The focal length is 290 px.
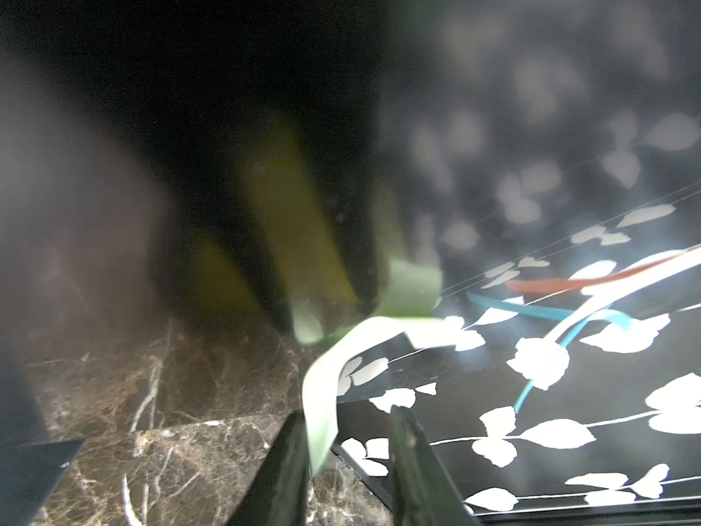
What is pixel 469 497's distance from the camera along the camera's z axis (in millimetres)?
657

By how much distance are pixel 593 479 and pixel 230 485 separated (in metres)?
0.636

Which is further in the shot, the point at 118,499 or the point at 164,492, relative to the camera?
the point at 164,492

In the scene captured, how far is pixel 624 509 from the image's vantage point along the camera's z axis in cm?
59.1

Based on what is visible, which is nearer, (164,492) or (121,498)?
(121,498)

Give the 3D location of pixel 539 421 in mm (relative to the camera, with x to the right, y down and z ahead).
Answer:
(308, 240, 494)

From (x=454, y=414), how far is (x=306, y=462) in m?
0.491

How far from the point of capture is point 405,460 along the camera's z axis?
8.2 cm

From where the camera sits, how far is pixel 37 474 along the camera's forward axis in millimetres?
214

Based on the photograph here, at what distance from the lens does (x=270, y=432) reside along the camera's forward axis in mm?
432

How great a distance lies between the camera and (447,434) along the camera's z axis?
546 millimetres

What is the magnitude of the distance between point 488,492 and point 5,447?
0.761 m

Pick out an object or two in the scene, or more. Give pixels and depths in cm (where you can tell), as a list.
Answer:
- screen (589, 456): 52.8 cm
- pale green sticky note (324, 387)

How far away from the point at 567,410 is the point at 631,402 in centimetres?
8.1

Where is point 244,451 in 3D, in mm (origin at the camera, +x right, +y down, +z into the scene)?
(-138, 228, 384)

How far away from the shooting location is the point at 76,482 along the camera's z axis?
239 millimetres

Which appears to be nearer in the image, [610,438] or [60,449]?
[60,449]

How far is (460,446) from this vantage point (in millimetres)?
560
